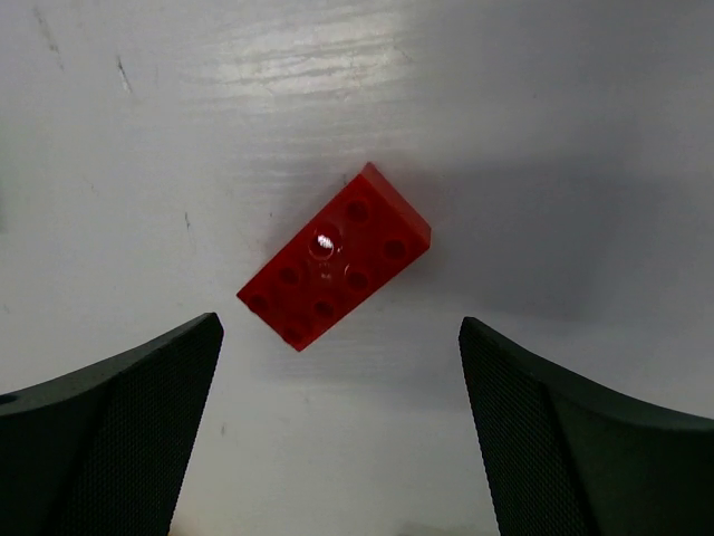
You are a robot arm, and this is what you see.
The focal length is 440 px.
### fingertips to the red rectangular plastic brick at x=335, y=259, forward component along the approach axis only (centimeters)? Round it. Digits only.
1

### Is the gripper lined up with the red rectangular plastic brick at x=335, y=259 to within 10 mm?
no

